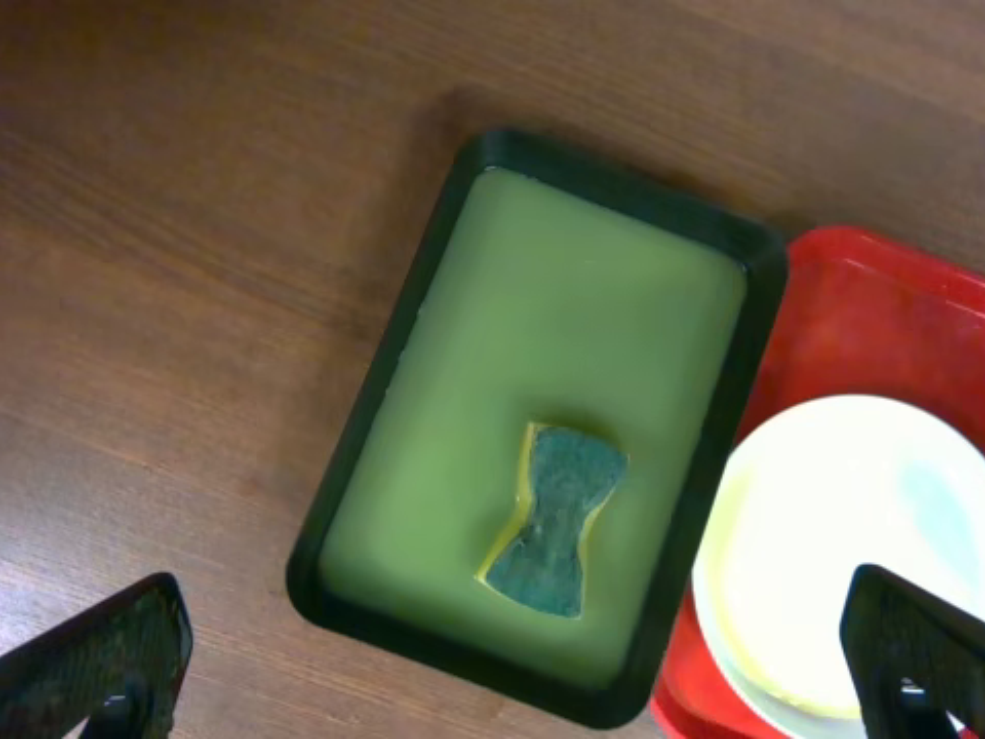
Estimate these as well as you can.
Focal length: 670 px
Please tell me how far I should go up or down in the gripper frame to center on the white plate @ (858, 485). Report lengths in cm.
15.2cm down
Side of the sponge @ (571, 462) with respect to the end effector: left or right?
right
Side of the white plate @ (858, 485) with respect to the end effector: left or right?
right
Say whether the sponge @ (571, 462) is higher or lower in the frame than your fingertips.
higher
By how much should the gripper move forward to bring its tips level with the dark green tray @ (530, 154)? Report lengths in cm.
31.5cm
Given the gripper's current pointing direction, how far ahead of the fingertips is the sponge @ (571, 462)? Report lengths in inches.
9.0in
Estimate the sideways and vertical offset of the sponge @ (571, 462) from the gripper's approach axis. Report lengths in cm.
2.7cm right / 13.0cm down
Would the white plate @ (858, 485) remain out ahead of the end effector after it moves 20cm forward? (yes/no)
yes
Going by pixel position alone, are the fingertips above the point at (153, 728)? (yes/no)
yes
